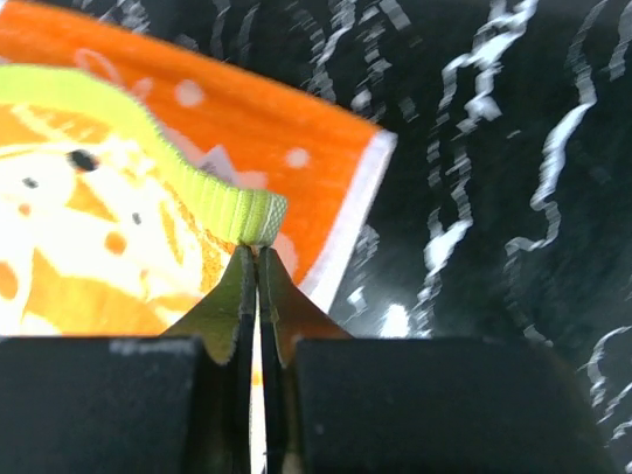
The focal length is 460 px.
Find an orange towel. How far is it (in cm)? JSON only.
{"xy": [243, 126], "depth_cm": 24.0}
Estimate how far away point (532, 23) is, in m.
0.20
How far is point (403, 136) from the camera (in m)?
0.23
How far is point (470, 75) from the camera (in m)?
0.22
